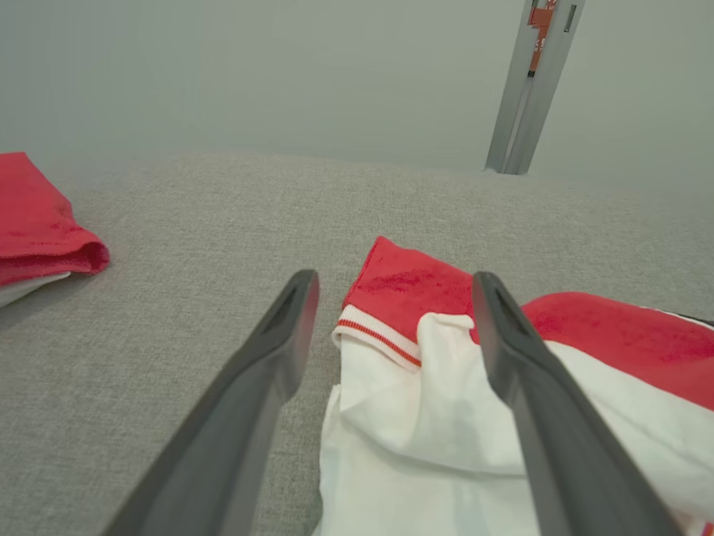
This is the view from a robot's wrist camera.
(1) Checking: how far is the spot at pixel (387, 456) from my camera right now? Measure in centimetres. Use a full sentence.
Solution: Relative to the camera, the spot at pixel (387, 456) sits at a depth of 15.0 cm.
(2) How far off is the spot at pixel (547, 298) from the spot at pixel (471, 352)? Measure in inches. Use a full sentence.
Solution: The estimated distance from the spot at pixel (547, 298) to the spot at pixel (471, 352) is 2.5 in.
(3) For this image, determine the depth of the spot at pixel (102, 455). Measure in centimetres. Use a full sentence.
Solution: The spot at pixel (102, 455) lies at roughly 15.6 cm from the camera.
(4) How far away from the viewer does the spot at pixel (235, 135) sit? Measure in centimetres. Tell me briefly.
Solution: The spot at pixel (235, 135) sits 68.6 cm from the camera.
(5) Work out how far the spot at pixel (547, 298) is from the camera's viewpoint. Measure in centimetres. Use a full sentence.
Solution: The range from the camera to the spot at pixel (547, 298) is 19.0 cm.
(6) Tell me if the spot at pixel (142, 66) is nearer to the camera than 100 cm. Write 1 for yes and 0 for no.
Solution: 1
